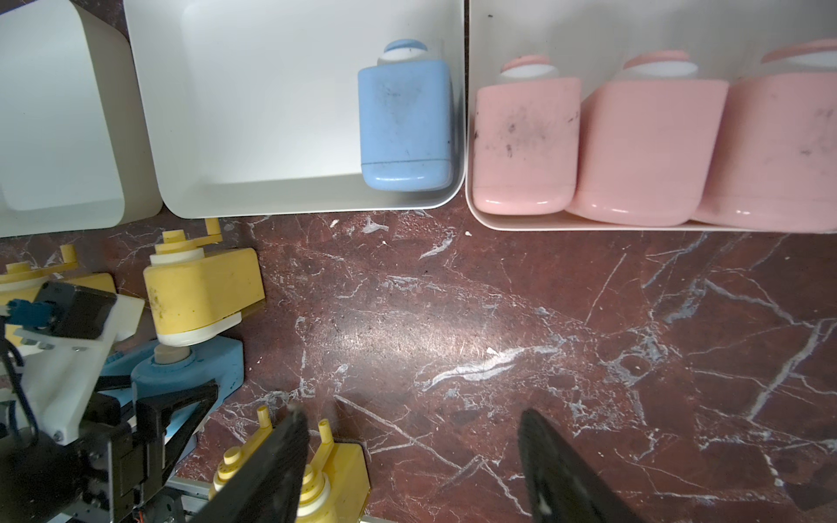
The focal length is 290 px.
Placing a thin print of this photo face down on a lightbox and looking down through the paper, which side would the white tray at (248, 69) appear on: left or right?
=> right
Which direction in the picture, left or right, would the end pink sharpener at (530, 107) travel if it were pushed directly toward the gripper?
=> left
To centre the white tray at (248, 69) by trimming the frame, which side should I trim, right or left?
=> right
